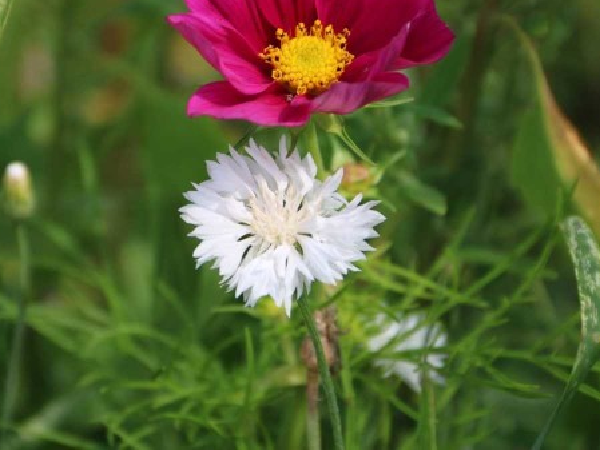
1. How far back from the lens is the white cornflower at (277, 223)? Report lengths in millimetres.
368mm
2. How far back from the lens is the magenta cosmos flower at (309, 16)? Report lengths in millimetres.
407mm
3. How far back from the lens is the point at (209, 237)? Report lengths in millimetres.
367mm
4. How far back from the lens is the point at (491, 18)? Report lengths in millimetres.
487mm
5. How far back from the lens is the point at (270, 245)? Report lengths in millimetres.
369mm
6. How far back from the lens is the point at (199, 144)? Report lengths in millimetres.
542mm
